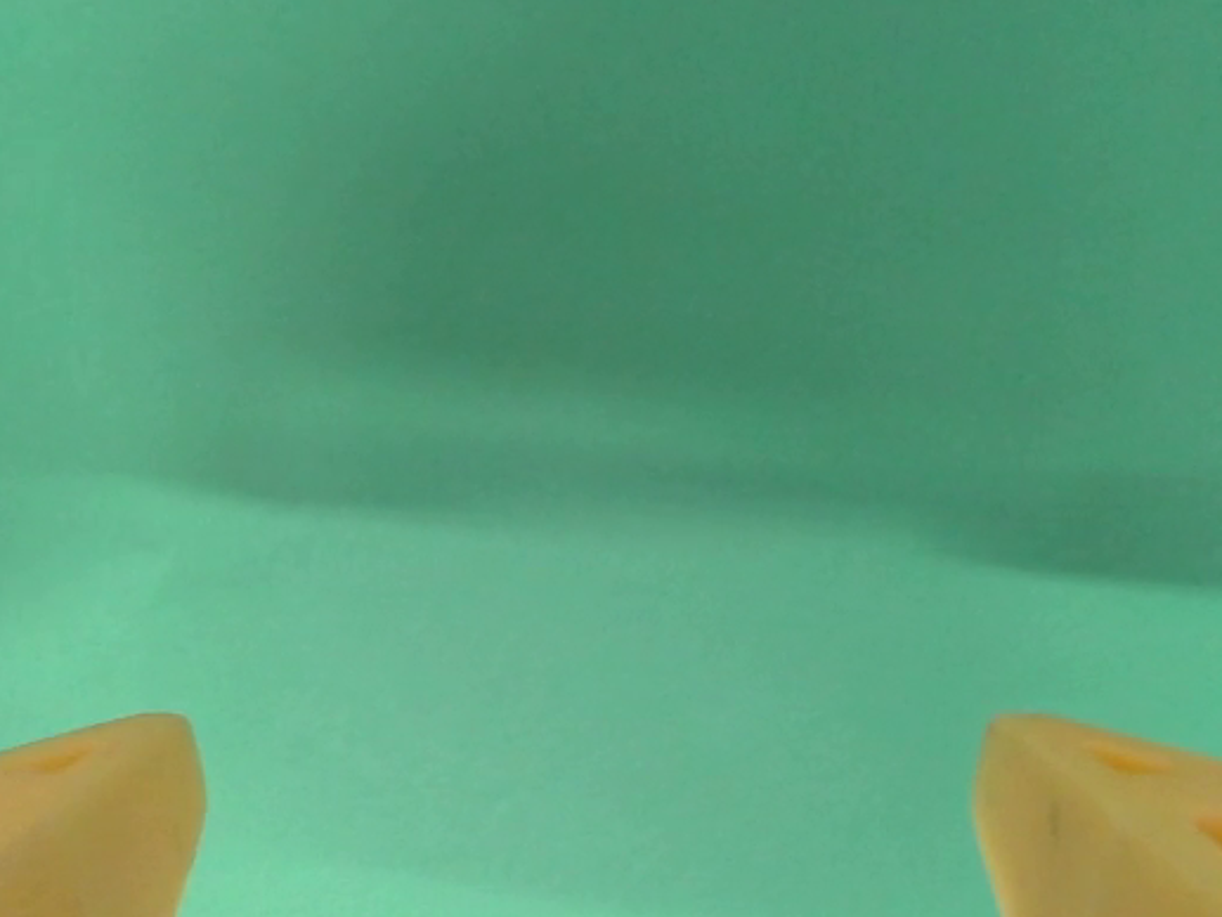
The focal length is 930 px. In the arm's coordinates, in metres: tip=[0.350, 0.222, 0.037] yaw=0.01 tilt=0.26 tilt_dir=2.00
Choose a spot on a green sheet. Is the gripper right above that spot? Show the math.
Green sheet: pixel (580, 336)
Spot straight below the gripper: (613, 630)
Offset right in the picture ~ -0.004 m
Offset up in the picture ~ 0.038 m
Picture right, in the arm's axes = (cos(yaw), sin(yaw)) = (cos(0.01), sin(0.01)) = (1.000, 0.010)
Picture up, in the arm's axes = (-sin(yaw), cos(yaw)) = (-0.010, 1.000)
Move = offset right * picture right + offset up * picture up = -0.004 * (1.000, 0.010) + 0.038 * (-0.010, 1.000) = (-0.004, 0.038) m
Goal = tip + move = (0.350, 0.222) + (-0.004, 0.038) = (0.346, 0.260) m
Distance to move = sqrt((-0.004)**2 + 0.038**2) = 0.038 m
Lined up (within 0.02 m)? 0.038 >= 0.02, so no
